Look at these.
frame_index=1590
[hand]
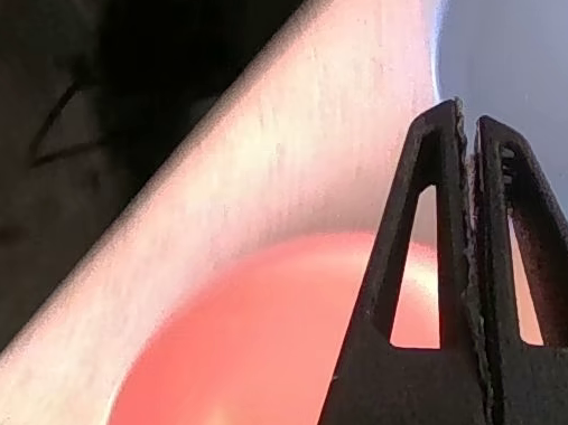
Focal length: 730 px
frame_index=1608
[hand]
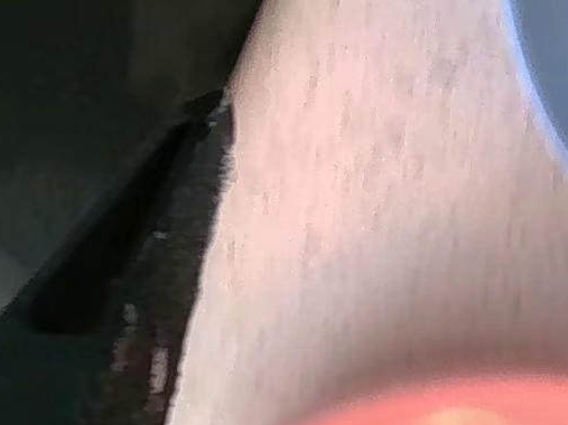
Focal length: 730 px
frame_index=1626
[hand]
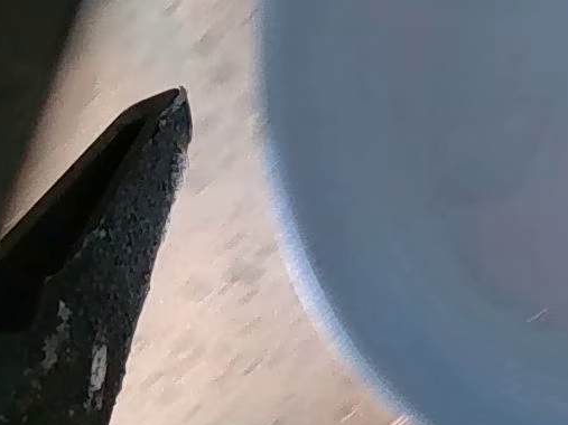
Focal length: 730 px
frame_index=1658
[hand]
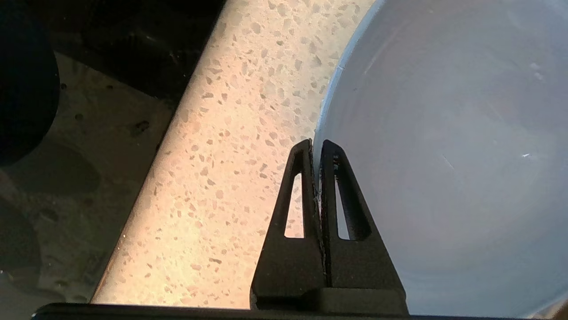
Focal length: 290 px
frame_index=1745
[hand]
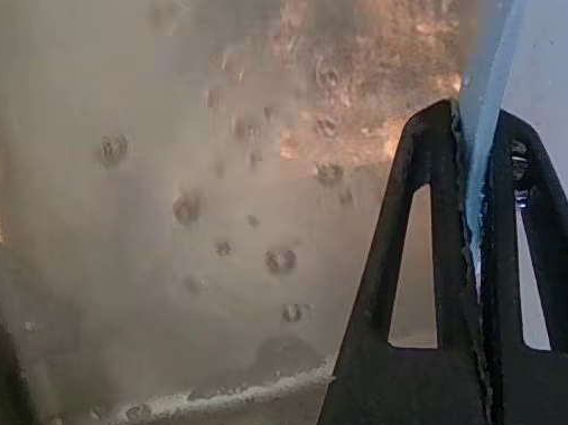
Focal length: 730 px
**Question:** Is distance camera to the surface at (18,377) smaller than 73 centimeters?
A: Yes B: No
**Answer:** A

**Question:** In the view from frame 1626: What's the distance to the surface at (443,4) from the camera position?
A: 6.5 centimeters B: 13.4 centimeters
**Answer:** B

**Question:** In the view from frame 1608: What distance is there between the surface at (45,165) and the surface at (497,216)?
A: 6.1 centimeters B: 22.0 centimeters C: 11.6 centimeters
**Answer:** C

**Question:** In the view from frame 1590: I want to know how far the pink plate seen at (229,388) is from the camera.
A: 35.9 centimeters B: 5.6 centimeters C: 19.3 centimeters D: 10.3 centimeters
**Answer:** A

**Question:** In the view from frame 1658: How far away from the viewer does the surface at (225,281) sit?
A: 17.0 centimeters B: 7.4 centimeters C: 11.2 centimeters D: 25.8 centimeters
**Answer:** A

